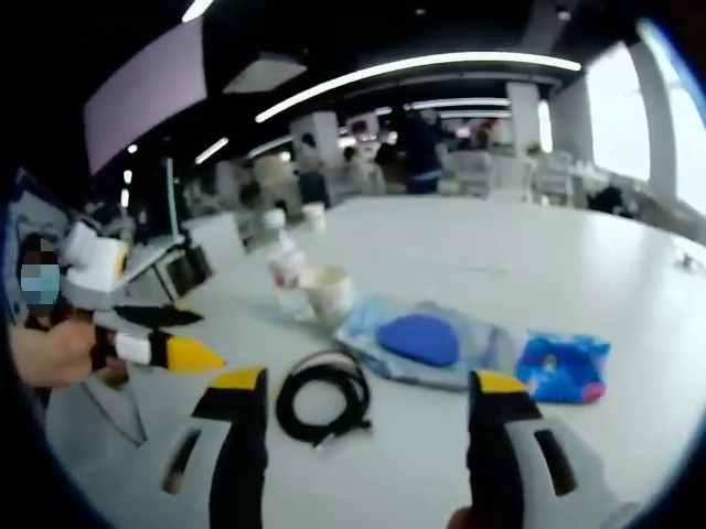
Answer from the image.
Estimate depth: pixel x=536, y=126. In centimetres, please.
333.1 centimetres from the camera.
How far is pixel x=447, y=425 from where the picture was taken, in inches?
Around 7.2 inches.
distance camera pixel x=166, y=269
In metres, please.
Maybe 1.322 metres.
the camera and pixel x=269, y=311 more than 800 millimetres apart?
no
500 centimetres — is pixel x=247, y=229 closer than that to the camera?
yes
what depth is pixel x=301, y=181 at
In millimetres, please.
3474 millimetres or so.
